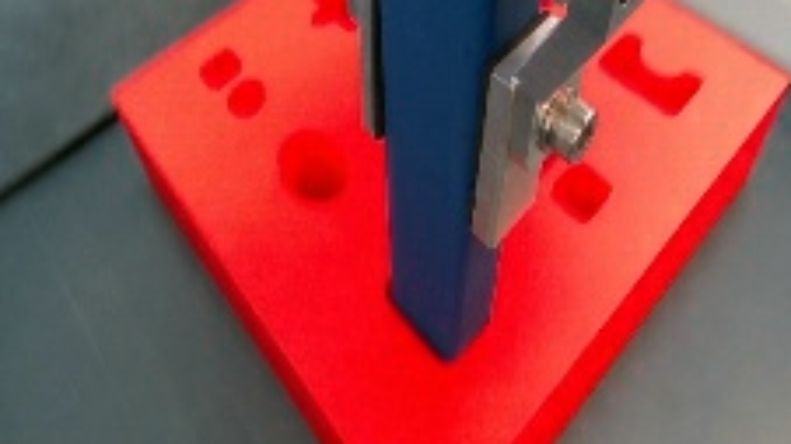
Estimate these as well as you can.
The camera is 8.3 inches above the table.
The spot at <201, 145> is 2.0 inches above the table.
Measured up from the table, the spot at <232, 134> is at 1.9 inches.
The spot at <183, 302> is 0.0 inches above the table.
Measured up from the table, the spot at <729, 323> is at 0.0 inches.
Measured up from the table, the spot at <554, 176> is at 2.0 inches.
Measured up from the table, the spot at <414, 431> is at 1.9 inches.
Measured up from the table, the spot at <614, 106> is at 2.0 inches.
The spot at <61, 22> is 1.6 inches above the table.
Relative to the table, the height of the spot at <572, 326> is 1.9 inches.
